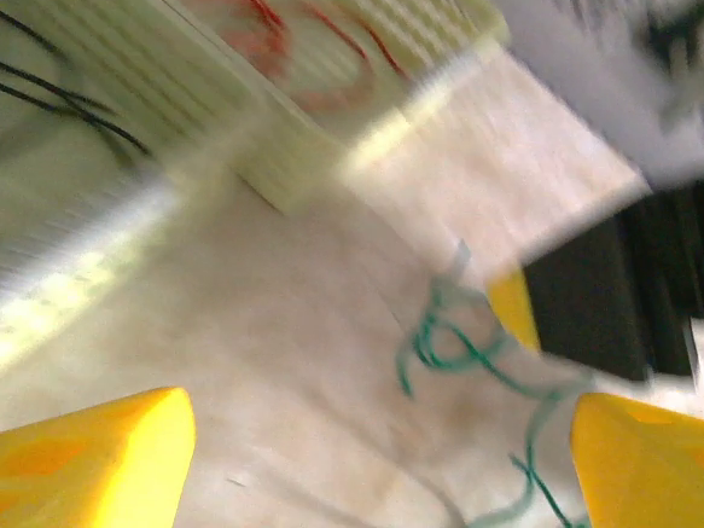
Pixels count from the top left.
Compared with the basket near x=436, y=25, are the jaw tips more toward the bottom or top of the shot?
bottom
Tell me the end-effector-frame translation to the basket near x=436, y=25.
right: 4.1 centimeters / up: 6.2 centimeters / forward: 32.5 centimeters
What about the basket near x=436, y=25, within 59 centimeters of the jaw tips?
yes
